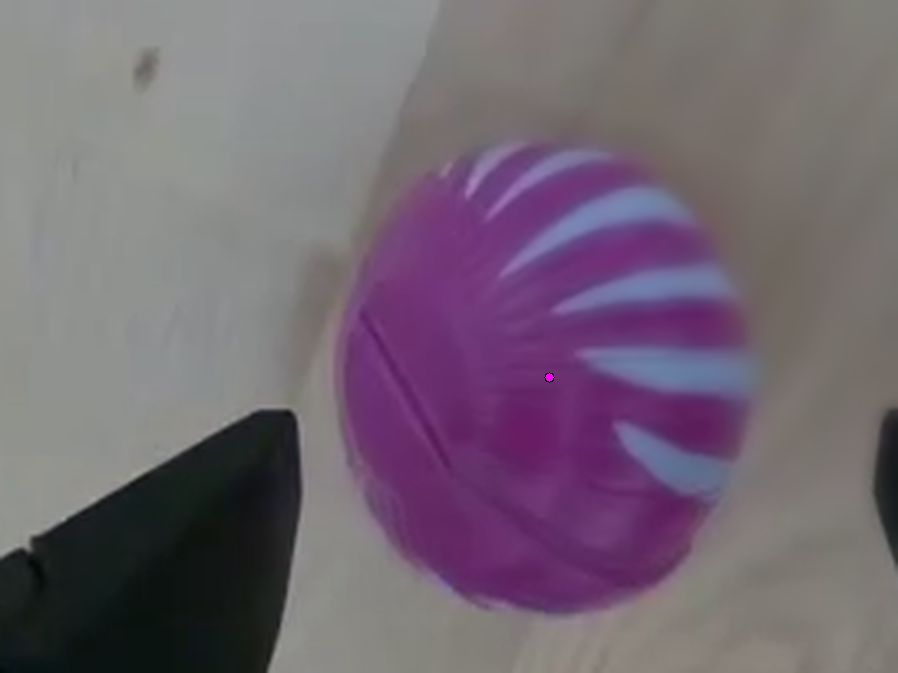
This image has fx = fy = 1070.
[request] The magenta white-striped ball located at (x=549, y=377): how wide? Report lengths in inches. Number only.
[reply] 1.8
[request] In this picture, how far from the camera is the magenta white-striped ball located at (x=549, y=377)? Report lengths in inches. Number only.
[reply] 4.4
